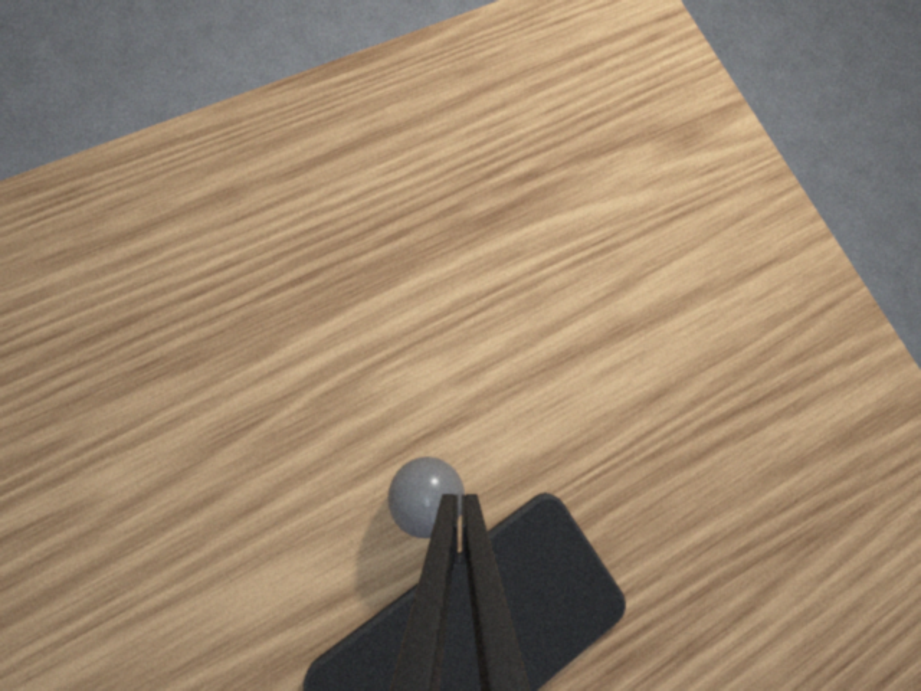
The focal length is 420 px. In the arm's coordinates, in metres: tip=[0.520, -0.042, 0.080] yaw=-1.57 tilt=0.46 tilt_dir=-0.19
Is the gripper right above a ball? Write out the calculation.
Ball: at (420, 494)
Going straight down, the gripper lands at: (450, 489)
Gap right in the picture ~ -0.013 m
Gap up in the picture ~ -0.002 m
Picture right, in the arm's axes = (cos(yaw), sin(yaw)) = (cos(-1.57), sin(-1.57)) = (0.001, -1.000)
Picture up, in the arm's axes = (-sin(yaw), cos(yaw)) = (1.000, 0.001)
Move = gap right * picture right + gap up * picture up = -0.013 * (0.001, -1.000) + (-0.002) * (1.000, 0.001) = (-0.002, 0.013) m
New position = tip + move = (0.520, -0.042) + (-0.002, 0.013) = (0.518, -0.029) m
Distance to move = sqrt((-0.002)**2 + 0.013**2) = 0.013 m
Lined up (within 0.02 m)? 0.013 < 0.02, so yes
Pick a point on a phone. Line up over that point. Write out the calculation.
Phone: at (540, 596)
Going straight down, the gripper lands at: (450, 489)
Gap right in the picture ~ 0.046 m
Gap up in the picture ~ -0.056 m
Picture right, in the arm's axes = (cos(yaw), sin(yaw)) = (cos(-1.57), sin(-1.57)) = (0.001, -1.000)
Picture up, in the arm's axes = (-sin(yaw), cos(yaw)) = (1.000, 0.001)
Move = gap right * picture right + gap up * picture up = 0.046 * (0.001, -1.000) + (-0.056) * (1.000, 0.001) = (-0.056, -0.046) m
New position = tip + move = (0.520, -0.042) + (-0.056, -0.046) = (0.464, -0.088) m
Distance to move = sqrt((-0.056)**2 + (-0.046)**2) = 0.072 m
Lined up before the move (within 0.02 m)? 0.072 >= 0.02, so no
